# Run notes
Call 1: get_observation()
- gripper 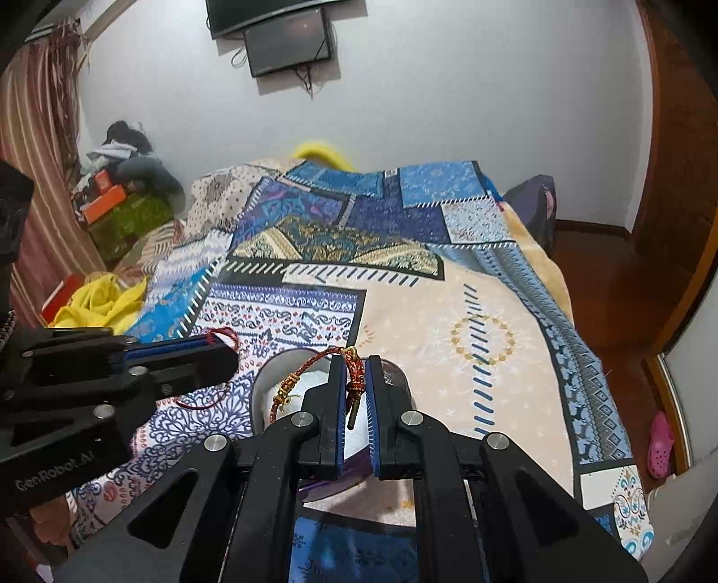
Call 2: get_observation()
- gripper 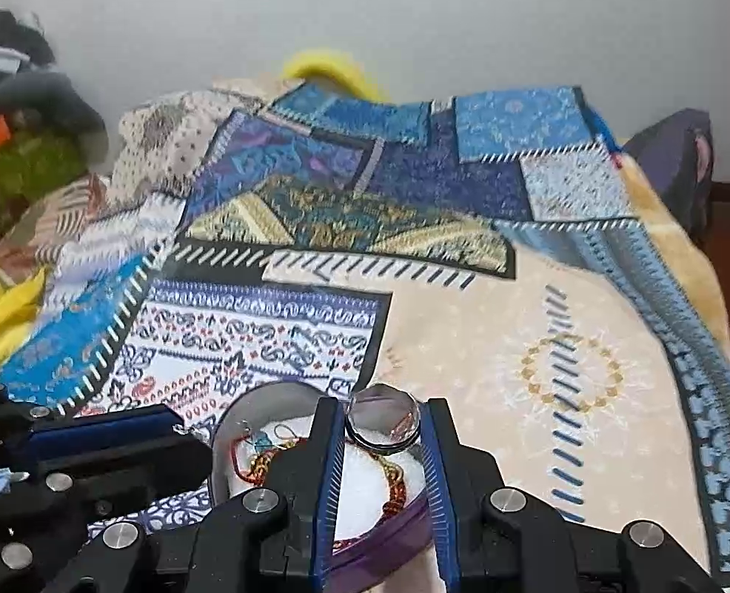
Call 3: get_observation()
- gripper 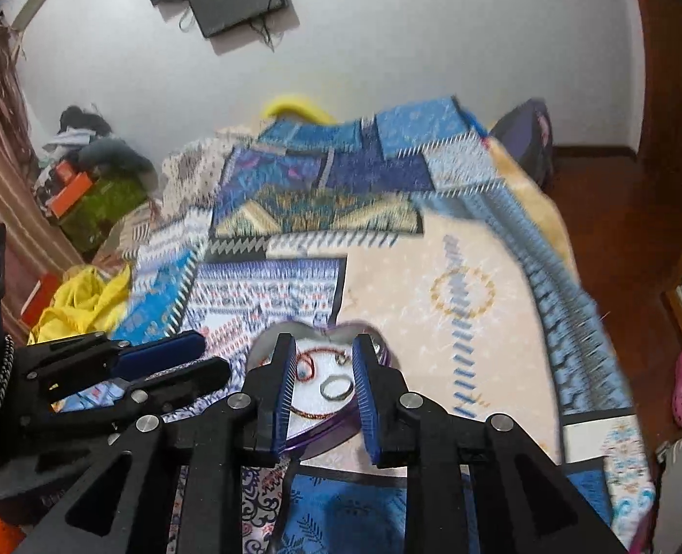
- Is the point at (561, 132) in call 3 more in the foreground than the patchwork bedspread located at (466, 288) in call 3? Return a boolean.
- false
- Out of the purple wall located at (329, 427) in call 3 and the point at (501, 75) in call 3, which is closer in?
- The purple wall located at (329, 427) in call 3, by the look of it.
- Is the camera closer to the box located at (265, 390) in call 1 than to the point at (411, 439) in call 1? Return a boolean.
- false
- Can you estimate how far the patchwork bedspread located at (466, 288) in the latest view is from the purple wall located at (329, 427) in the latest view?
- I'd say 15.1 centimetres.
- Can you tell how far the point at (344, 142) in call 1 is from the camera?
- Estimated at 120.8 centimetres.
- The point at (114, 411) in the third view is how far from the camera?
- Roughly 8.1 centimetres from the viewpoint.
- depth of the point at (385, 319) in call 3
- The camera is 23.5 centimetres from the point at (385, 319) in call 3.
